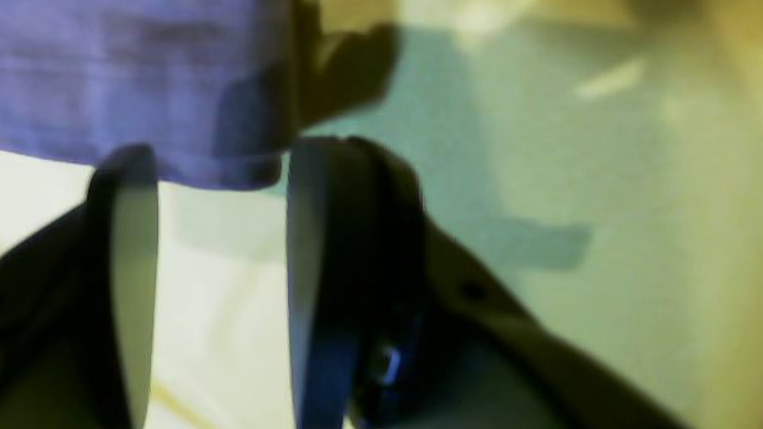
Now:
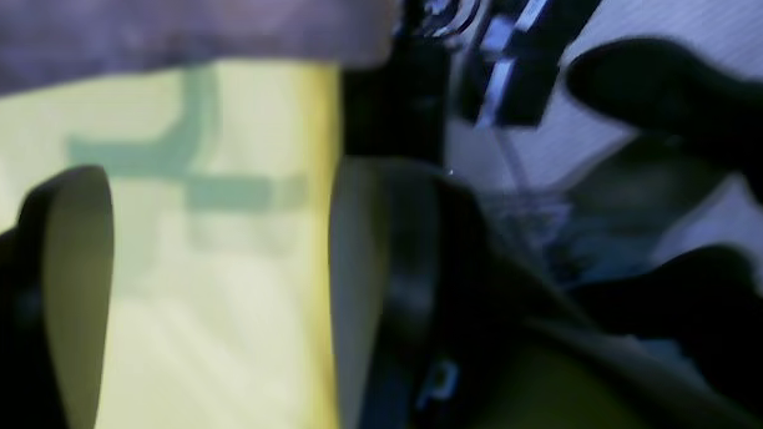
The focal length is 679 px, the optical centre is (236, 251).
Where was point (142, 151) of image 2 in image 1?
[536, 245]
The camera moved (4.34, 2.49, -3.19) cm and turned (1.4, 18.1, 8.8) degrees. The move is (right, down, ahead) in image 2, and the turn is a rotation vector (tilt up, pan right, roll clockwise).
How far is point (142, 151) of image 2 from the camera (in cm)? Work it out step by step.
Same point in image 1: (536, 245)
Lens distortion: small
With the camera's turn undone = (536, 245) rotated by (-1.4, -18.1, -8.8) degrees = (302, 235)
Shift in x = 302 - 142 = 160 px
Pixels from centre = 302 - 236 = 66 px
Depth = (focal length * move right - pixels from centre * move ahead) / shift = (679 * 4.34 - 66 * (-3.19)) / 160 = (2946.86 - (-210.54)) / 160 = 3157.4 / 160 = 19.7 cm
